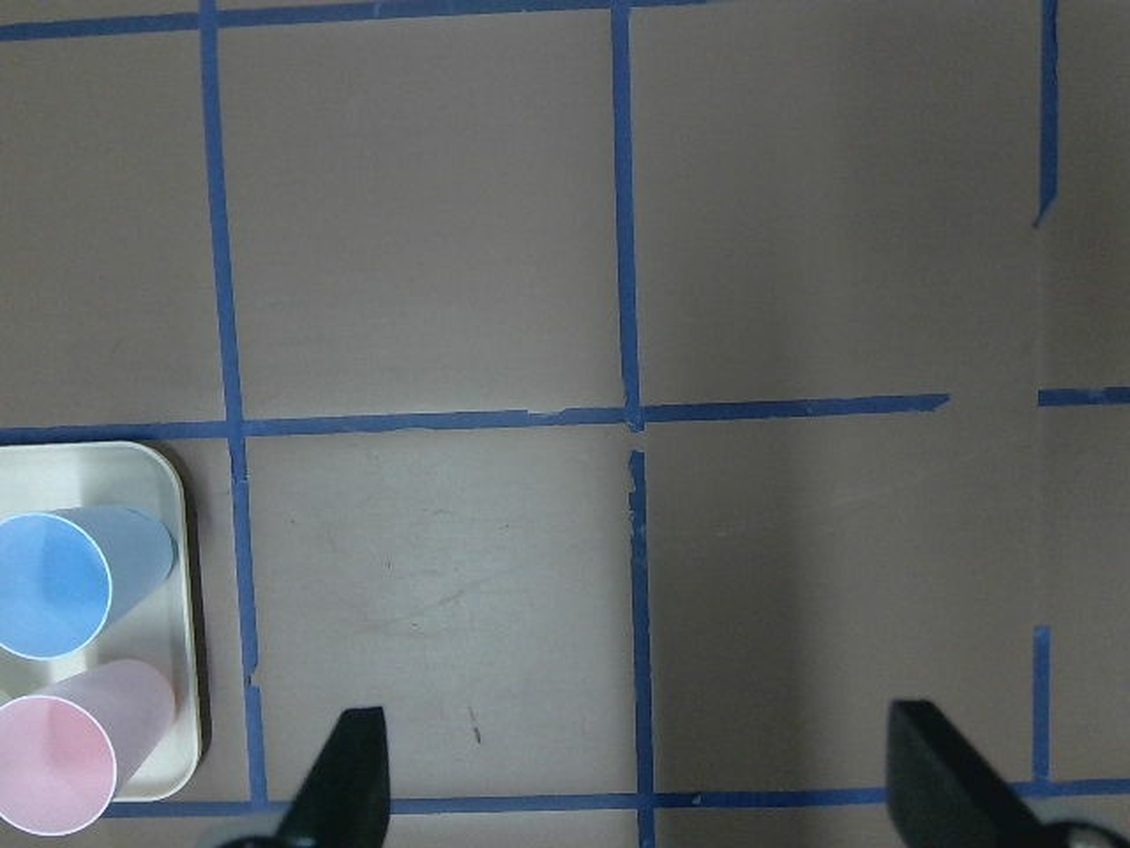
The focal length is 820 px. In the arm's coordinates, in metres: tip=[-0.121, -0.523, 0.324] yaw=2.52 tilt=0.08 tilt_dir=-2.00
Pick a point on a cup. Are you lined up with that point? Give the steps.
Cup: pixel (76, 737)
Spot straight below the gripper: (604, 504)
Gap right in the picture ≈ -0.301 m
Gap up in the picture ≈ -0.121 m
Picture right, in the arm's axes = (cos(yaw), sin(yaw)) = (cos(2.52), sin(2.52)) = (-0.813, 0.582)
Picture up, in the arm's axes = (-sin(yaw), cos(yaw)) = (-0.582, -0.813)
Move = gap right × picture right + gap up × picture up = -0.301 × (-0.813, 0.582) + (-0.121) × (-0.582, -0.813) = (0.315, -0.077) m
Target = tip + move = (-0.121, -0.523) + (0.315, -0.077) = (0.194, -0.600) m
Length of the move = √(0.315² + (-0.077)²) = 0.324 m
Lined up (within 0.02 m)? 0.324 ≥ 0.02, so no
